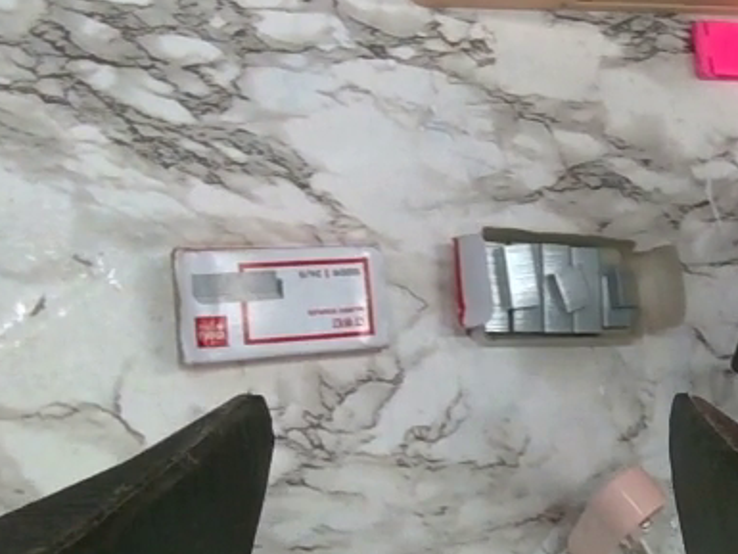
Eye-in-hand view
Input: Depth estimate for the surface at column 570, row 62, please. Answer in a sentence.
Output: The estimated depth of the surface at column 570, row 62 from the camera is 0.340 metres.
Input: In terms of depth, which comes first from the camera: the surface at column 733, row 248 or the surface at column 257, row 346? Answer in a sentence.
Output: For the surface at column 733, row 248 versus the surface at column 257, row 346, closer to the camera is the surface at column 257, row 346.
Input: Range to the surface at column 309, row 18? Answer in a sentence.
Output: Seen from the camera, the surface at column 309, row 18 lies at a depth of 0.318 metres.
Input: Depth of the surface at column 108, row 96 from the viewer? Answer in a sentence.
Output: The picture puts the surface at column 108, row 96 at a depth of 0.298 metres.
